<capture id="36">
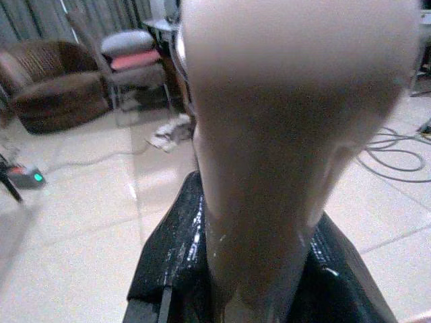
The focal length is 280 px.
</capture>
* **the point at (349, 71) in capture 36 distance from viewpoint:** 5.5 cm
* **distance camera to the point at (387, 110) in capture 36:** 6.3 cm
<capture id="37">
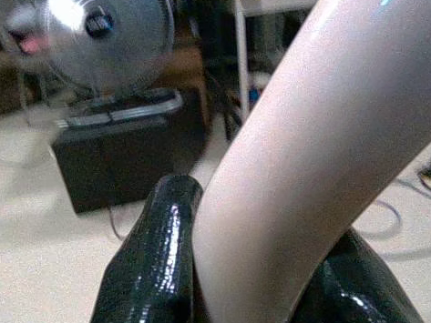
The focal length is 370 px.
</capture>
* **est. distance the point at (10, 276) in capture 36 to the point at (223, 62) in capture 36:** 125.3 cm
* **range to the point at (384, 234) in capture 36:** 92.3 cm
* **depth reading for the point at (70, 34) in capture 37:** 105.4 cm
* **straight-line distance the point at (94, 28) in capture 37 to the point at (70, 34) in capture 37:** 7.3 cm
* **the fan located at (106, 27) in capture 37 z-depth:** 105.3 cm
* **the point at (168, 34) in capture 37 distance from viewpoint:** 107.7 cm
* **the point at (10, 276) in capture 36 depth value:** 96.7 cm
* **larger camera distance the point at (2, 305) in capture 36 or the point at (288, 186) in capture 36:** the point at (2, 305) in capture 36
